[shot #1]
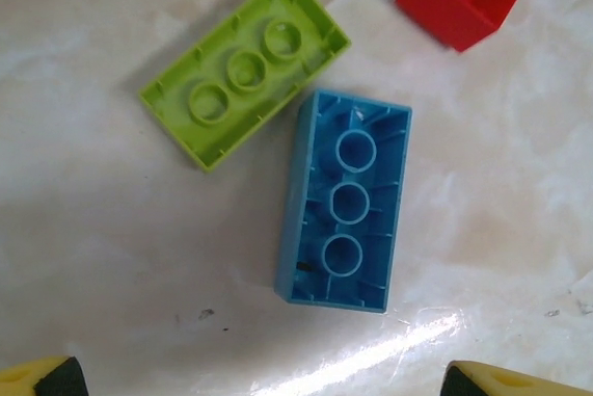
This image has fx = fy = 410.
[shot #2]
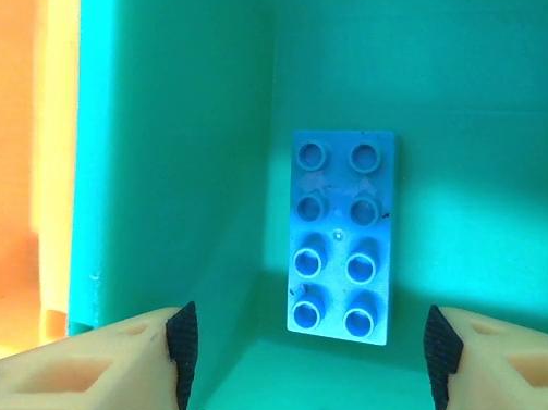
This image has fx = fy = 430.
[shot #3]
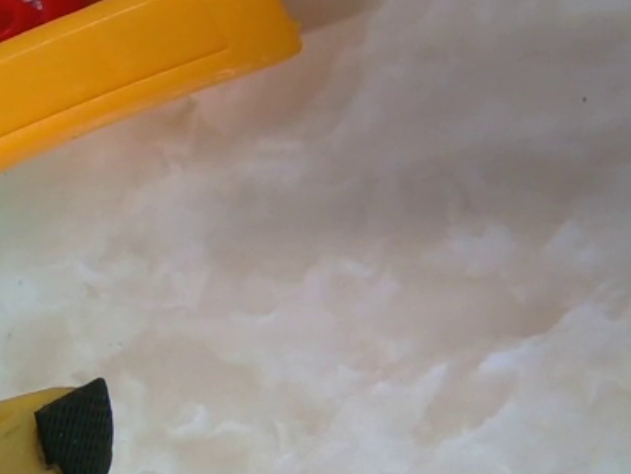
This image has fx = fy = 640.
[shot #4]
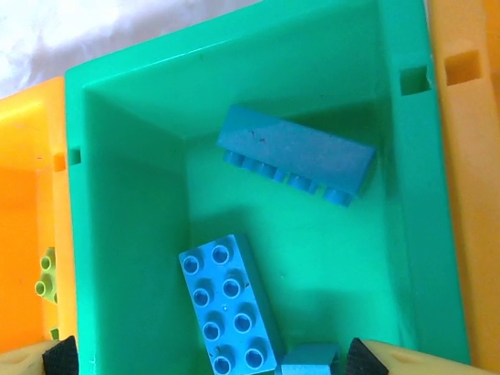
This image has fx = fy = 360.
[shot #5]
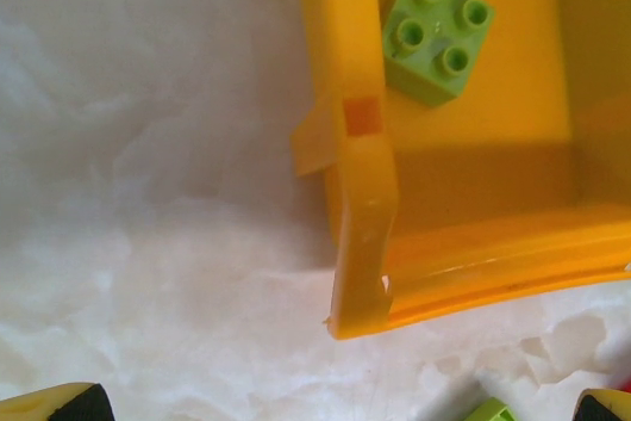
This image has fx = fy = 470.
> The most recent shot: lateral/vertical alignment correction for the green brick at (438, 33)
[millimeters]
right by 31, up by 66
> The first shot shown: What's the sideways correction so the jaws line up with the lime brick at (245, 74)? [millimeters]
left by 5
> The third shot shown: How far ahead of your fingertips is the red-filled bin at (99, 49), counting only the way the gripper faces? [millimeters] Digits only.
79
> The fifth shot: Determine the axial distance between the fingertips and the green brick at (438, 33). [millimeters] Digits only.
92
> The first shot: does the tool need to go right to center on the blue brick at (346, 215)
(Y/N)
Y
